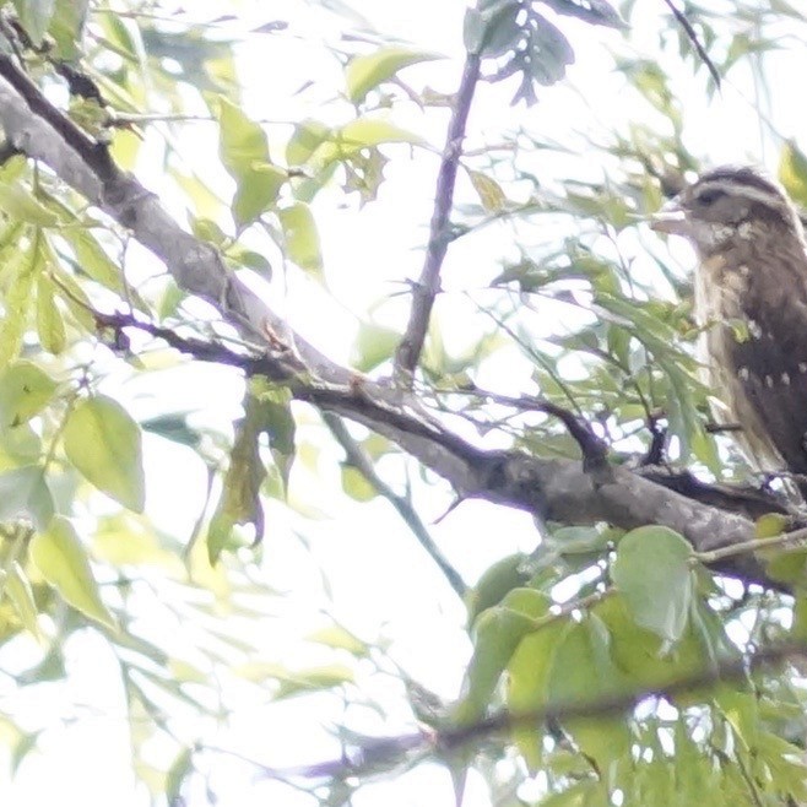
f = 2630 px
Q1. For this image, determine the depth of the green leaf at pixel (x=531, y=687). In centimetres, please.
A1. Estimated at 93.9 cm.

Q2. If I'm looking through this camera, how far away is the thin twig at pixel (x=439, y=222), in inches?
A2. Approximately 40.2 in.

